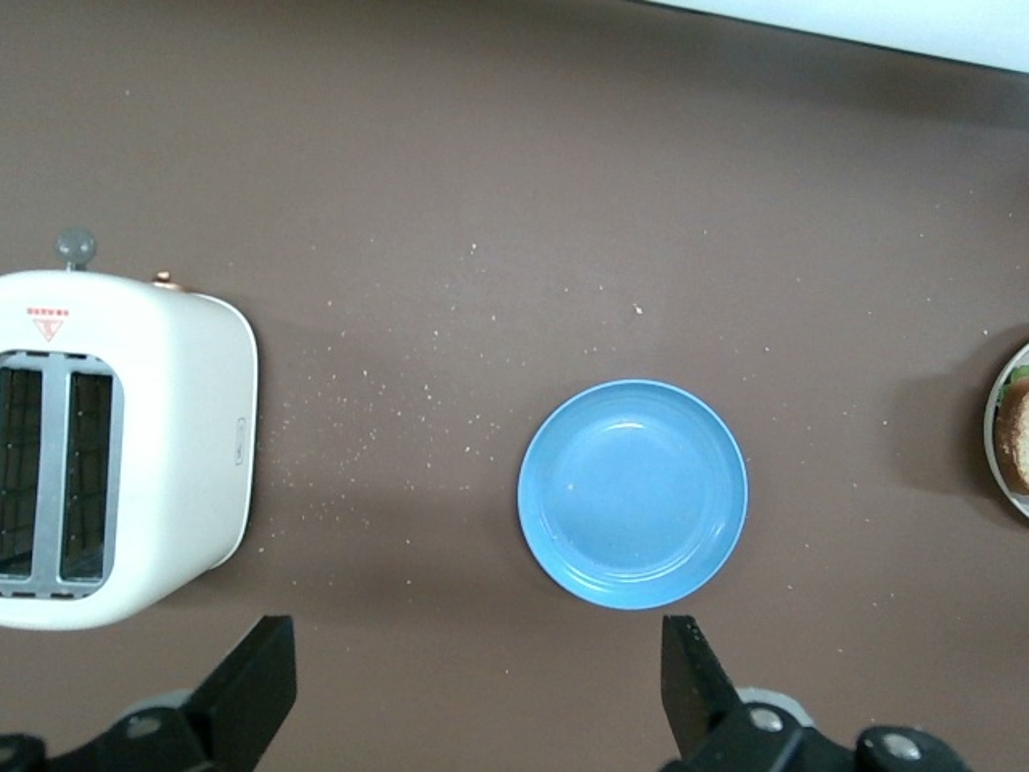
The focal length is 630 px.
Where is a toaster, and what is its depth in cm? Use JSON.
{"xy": [131, 377], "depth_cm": 37.3}
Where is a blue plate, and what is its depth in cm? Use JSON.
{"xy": [634, 473], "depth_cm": 54.7}
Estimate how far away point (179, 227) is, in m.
0.53
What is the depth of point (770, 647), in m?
0.57
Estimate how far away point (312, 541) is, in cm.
54.4
